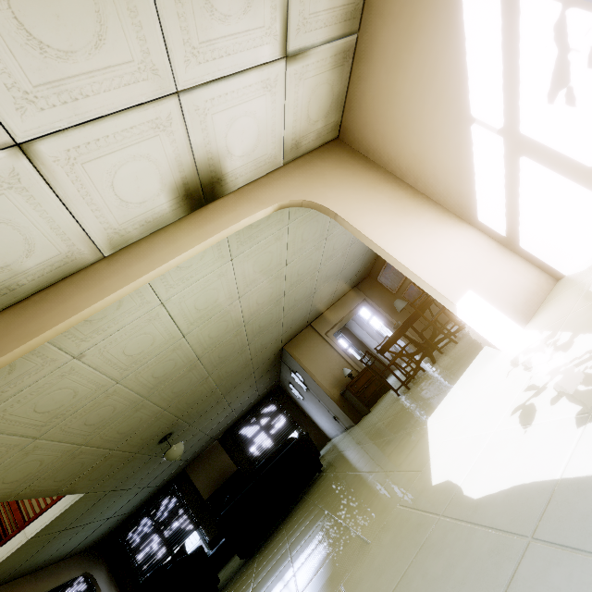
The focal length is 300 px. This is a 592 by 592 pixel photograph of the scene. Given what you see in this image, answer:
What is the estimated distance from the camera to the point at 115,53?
167 centimetres

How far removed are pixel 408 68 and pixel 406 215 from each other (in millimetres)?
1255

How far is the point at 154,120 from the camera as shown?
2053mm

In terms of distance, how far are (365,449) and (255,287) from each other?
9.33 feet

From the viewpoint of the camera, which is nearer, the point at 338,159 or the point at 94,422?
the point at 338,159

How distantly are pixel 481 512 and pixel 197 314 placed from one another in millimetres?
3764

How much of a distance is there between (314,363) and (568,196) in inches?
264

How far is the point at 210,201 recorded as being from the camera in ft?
9.48

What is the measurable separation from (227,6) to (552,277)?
3354 millimetres

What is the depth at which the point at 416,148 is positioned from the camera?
2969 mm

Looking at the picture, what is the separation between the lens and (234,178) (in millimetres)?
2916

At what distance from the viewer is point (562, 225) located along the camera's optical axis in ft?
7.96

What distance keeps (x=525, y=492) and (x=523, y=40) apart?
270 cm

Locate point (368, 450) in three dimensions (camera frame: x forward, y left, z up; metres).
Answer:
(3.71, -0.91, -1.93)

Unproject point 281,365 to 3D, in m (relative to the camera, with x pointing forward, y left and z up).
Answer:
(9.90, 0.48, -2.34)

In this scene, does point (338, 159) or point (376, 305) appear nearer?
point (338, 159)

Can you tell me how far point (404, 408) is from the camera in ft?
12.9

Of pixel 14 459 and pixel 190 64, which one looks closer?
pixel 190 64

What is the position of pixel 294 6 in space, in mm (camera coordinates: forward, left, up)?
(2193, 10, 2149)

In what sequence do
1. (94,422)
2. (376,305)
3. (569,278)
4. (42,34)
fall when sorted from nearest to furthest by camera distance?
(42,34) < (569,278) < (94,422) < (376,305)

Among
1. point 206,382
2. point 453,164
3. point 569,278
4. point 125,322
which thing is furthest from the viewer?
point 206,382

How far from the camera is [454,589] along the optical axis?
3.00 ft

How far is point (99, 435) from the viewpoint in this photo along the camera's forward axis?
14.9 feet
